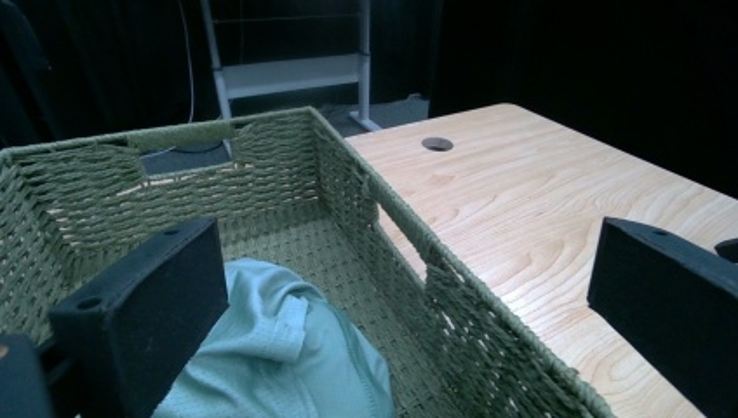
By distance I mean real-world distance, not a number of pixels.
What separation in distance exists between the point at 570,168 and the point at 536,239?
0.636 feet

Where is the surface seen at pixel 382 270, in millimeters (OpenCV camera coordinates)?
(11, 52, 321)

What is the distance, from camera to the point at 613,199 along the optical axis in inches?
18.94

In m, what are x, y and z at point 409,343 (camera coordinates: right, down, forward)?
(0.032, 0.105, 0.296)

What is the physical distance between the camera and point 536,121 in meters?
0.68

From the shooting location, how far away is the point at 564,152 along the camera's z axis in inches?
22.97

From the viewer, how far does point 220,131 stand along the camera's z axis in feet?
1.18

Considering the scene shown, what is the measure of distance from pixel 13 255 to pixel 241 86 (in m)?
1.66

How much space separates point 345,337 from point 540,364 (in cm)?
13.2

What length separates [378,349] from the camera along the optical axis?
0.961 feet

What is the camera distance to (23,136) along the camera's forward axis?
3.490 feet

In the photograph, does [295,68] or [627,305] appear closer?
[627,305]

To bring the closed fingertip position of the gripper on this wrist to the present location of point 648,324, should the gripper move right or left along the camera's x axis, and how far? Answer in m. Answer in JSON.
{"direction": "right", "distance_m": 0.046}

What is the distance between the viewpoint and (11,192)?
284mm

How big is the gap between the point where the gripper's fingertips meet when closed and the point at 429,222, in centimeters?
32.3

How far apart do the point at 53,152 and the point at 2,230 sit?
0.07m

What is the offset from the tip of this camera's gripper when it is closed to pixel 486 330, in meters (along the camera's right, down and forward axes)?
(0.052, 0.056, 0.085)

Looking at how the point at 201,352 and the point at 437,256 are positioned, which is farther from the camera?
the point at 437,256

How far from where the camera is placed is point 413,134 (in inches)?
24.37

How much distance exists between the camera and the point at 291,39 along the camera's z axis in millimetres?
1825

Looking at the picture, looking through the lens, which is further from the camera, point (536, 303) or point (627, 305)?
point (536, 303)

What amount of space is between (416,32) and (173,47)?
1353 millimetres

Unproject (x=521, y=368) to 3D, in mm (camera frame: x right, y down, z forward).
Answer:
(72, 75, 178)

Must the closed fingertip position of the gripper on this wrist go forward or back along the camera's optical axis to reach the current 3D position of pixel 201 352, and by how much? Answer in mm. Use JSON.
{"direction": "forward", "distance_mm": 74}

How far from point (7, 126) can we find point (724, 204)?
1565 mm

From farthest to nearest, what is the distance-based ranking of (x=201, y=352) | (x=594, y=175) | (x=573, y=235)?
(x=594, y=175) → (x=573, y=235) → (x=201, y=352)

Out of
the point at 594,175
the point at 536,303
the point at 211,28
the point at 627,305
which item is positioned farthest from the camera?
the point at 211,28
